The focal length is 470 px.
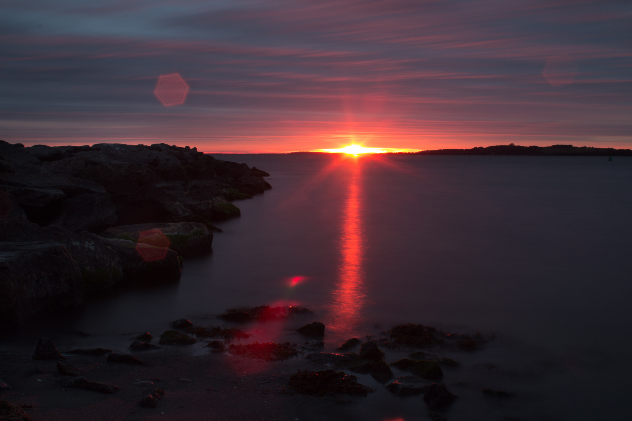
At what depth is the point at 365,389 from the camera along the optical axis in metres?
5.80

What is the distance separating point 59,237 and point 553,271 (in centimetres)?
1215

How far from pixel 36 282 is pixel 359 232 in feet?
44.2

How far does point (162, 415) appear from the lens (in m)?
4.82

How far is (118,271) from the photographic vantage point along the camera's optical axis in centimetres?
1012

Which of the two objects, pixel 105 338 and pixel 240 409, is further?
pixel 105 338

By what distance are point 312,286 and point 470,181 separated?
2236 inches

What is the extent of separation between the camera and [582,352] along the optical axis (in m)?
7.62

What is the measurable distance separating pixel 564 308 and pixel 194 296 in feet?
25.4

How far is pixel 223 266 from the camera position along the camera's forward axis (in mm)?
13164

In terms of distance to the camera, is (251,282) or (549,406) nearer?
(549,406)

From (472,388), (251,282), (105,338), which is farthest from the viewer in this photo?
(251,282)

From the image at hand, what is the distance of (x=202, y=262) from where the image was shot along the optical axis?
43.7ft

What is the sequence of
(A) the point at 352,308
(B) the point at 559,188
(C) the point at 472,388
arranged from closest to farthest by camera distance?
(C) the point at 472,388
(A) the point at 352,308
(B) the point at 559,188

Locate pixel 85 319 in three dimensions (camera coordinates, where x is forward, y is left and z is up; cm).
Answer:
(834, 406, -191)

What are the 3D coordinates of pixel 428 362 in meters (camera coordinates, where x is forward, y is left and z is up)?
(6.47, -1.54, -2.08)

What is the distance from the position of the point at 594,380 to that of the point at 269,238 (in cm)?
1304

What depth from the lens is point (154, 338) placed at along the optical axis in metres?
7.56

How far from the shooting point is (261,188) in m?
40.6

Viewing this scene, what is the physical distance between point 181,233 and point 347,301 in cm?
584

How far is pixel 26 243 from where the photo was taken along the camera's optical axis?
27.6ft

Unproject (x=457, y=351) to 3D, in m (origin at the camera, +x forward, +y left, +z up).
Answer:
(7.32, -2.19, -2.17)

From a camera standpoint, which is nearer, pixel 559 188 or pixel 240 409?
pixel 240 409
